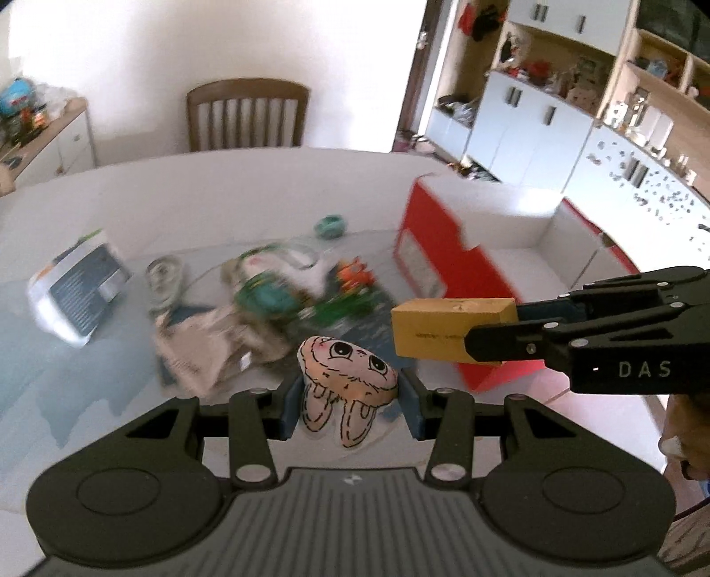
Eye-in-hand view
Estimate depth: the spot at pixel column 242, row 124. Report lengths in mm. 1088 mm from the camera.
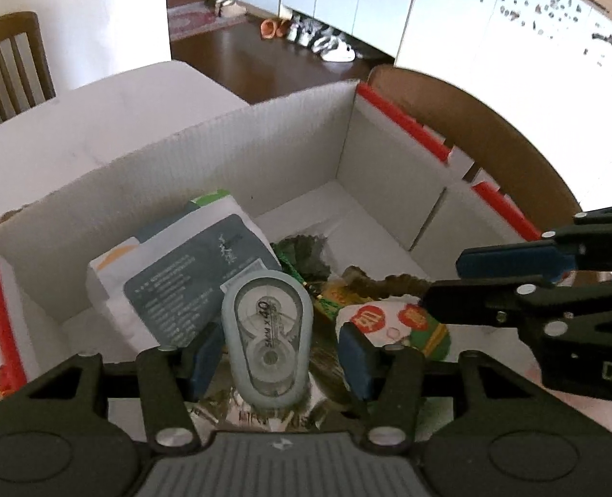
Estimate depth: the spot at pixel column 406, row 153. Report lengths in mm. 249 mm from the camera.
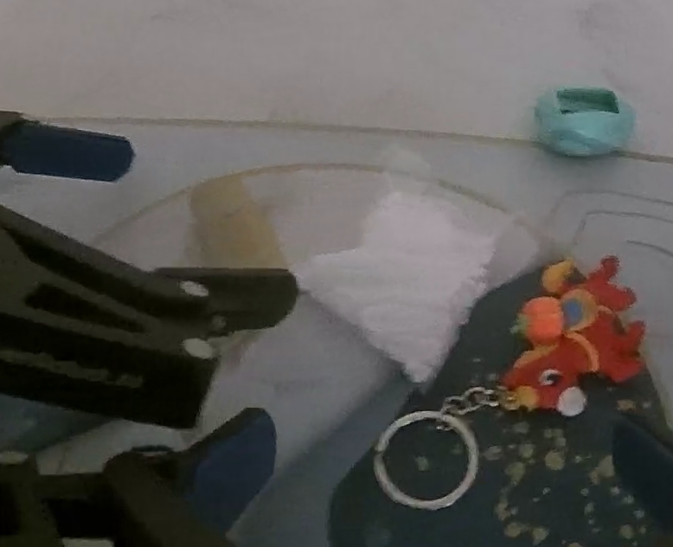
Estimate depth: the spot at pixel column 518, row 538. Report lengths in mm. 165 mm from the camera.
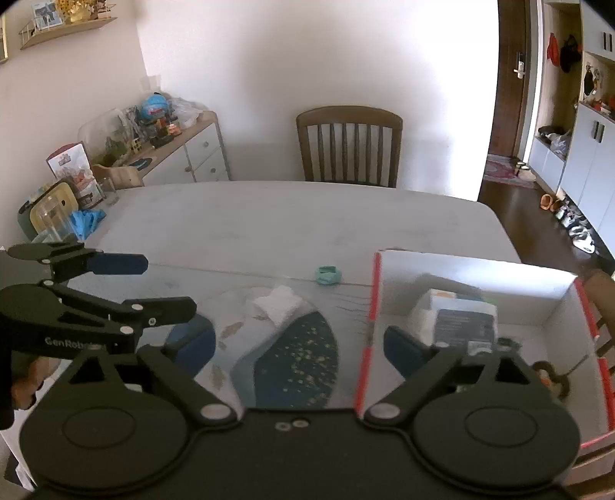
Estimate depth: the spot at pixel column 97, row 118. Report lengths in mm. 806 mm from the camera.
